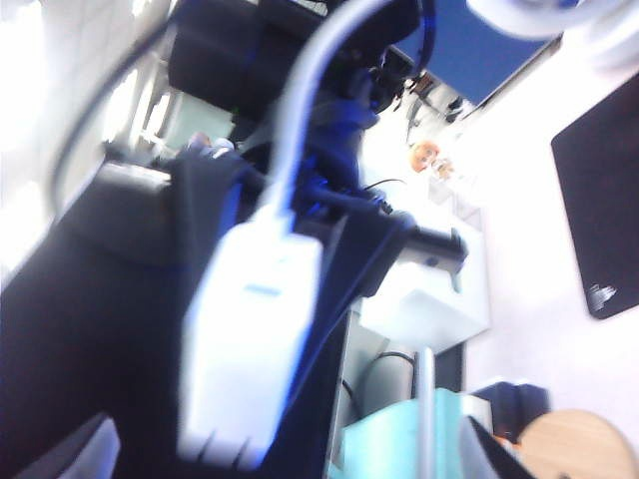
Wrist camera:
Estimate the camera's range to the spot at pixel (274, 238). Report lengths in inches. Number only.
6
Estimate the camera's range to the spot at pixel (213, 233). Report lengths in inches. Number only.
7
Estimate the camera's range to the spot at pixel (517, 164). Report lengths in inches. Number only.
28
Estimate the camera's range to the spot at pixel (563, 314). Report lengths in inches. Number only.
20
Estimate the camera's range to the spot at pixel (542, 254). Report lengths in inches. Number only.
22
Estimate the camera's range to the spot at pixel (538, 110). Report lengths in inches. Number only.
29
